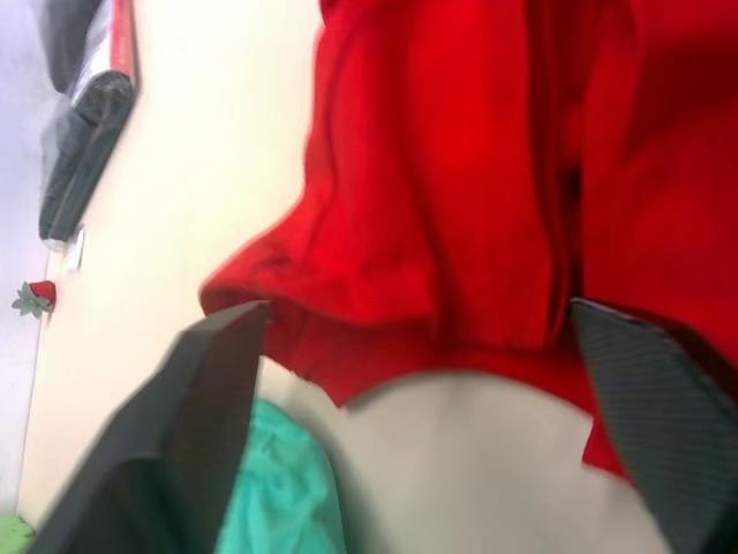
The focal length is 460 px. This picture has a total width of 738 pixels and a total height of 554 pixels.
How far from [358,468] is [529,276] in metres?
0.114

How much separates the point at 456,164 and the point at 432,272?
3.2 centimetres

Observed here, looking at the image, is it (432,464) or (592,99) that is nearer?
(592,99)

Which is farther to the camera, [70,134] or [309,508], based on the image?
[70,134]

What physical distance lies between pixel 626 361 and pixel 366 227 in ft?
0.256

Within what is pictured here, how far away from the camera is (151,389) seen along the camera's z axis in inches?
2.60

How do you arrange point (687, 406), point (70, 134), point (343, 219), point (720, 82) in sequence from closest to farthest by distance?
point (687, 406), point (720, 82), point (343, 219), point (70, 134)

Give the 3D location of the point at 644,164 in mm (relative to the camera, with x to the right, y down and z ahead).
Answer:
(64, -26, 104)

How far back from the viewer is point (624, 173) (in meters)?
0.104

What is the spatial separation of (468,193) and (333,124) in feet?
0.186

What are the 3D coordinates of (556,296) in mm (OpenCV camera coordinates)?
(45, 5, 109)

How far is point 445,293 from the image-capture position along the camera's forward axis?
128 mm

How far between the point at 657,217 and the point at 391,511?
0.133 metres

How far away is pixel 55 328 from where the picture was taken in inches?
20.34

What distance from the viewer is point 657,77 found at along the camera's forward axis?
0.102 metres

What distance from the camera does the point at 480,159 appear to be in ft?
0.412

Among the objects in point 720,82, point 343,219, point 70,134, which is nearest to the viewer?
point 720,82

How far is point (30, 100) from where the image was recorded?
0.580m

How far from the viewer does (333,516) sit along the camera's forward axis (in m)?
0.162

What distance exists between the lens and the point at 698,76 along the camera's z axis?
0.105 meters

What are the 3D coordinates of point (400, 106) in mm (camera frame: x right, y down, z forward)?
(10, -53, 141)

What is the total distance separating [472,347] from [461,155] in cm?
5.6

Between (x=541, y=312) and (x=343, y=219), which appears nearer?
(x=541, y=312)
